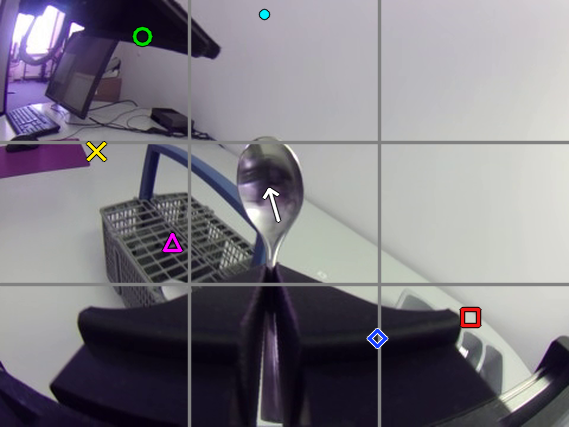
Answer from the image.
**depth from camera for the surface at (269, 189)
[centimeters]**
10.5

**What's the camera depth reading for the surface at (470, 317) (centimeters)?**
53.4

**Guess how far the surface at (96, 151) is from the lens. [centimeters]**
67.5

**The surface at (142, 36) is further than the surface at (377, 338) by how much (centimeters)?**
10.5

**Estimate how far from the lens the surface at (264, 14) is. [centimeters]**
81.2

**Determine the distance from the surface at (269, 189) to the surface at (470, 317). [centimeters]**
70.3

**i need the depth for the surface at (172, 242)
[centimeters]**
29.3

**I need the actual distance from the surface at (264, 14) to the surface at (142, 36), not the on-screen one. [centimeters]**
90.7

